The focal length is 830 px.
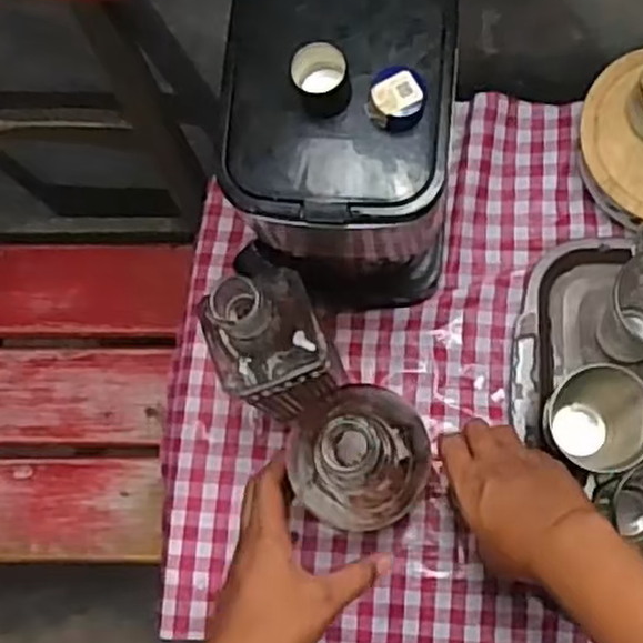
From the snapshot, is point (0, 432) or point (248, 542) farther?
point (0, 432)

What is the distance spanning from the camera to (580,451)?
2.155 ft

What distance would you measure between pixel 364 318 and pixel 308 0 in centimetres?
28.0

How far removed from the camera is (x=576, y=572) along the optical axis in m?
0.46

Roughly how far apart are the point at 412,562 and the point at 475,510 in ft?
0.44

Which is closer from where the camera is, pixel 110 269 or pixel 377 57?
pixel 377 57

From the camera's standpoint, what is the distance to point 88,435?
968mm

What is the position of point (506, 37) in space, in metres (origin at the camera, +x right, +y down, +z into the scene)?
(0.160, -0.245, 0.695)

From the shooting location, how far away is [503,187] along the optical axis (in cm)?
70.9

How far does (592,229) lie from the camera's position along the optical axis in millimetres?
690

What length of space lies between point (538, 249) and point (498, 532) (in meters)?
0.27

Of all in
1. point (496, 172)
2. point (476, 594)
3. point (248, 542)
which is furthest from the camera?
point (496, 172)

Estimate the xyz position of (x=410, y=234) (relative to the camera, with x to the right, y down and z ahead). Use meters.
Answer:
(0.075, -0.072, 0.683)

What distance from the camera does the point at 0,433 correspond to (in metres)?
1.00

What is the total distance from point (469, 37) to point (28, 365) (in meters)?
0.63

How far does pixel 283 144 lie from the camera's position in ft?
1.56

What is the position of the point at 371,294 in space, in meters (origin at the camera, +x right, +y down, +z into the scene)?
(0.043, -0.023, 0.692)

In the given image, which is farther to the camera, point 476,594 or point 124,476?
point 124,476

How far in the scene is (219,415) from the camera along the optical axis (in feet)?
2.29

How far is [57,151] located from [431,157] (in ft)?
2.44

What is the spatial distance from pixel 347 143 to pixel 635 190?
29.3 centimetres

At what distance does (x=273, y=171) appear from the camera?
0.47 m

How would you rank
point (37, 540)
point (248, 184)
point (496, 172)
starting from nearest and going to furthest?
1. point (248, 184)
2. point (496, 172)
3. point (37, 540)
